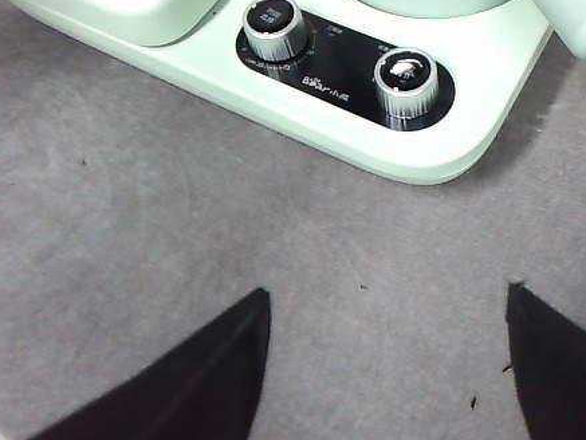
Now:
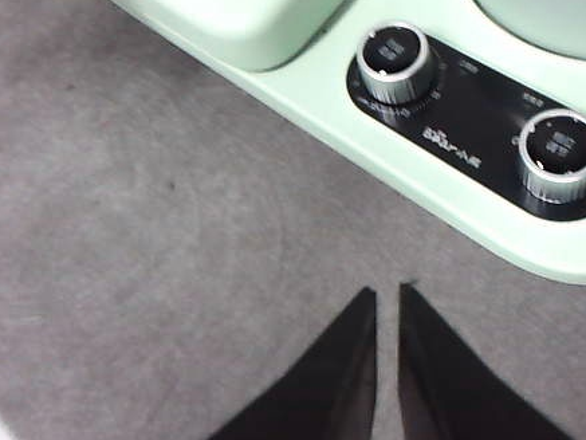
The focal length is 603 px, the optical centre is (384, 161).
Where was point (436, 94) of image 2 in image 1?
[311, 52]
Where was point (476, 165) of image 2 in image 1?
[346, 99]
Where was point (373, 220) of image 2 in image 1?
[269, 169]
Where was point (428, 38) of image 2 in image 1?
[301, 9]
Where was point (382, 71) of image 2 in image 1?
[265, 32]
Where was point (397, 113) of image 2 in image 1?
[280, 68]
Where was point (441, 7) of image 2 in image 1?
out of view
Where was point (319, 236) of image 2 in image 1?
[223, 187]
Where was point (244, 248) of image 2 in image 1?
[156, 205]
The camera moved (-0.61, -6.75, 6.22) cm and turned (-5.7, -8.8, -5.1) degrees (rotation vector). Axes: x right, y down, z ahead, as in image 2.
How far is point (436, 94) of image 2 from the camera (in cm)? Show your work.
In image 1: (311, 52)
Lens distortion: small
With the camera's turn undone = (311, 52) rotated by (5.7, 8.8, 5.1) degrees = (416, -13)
Parallax in y = -13 - 94 = -107 px
Pixels from centre = -13 - 161 = -174 px
Depth = (focal length × move down - pixels from centre × move ahead) / parallax = (603 × (-6.75) - (-174) × 6.22) / (-107) = (-4070.25 - (-1082.28)) / (-107) = -2987.97 / (-107) = 27.9 cm
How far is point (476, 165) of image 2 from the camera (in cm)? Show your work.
In image 1: (346, 99)
Lens distortion: small
With the camera's turn undone = (346, 99) rotated by (5.7, 8.8, 5.1) degrees = (447, 38)
Parallax in y = 38 - 165 = -127 px
Pixels from centre = 38 - 161 = -123 px
Depth = (focal length × move down - pixels from centre × move ahead) / parallax = (603 × (-6.75) - (-123) × 6.22) / (-127) = (-4070.25 - (-765.06)) / (-127) = -3305.19 / (-127) = 26.0 cm
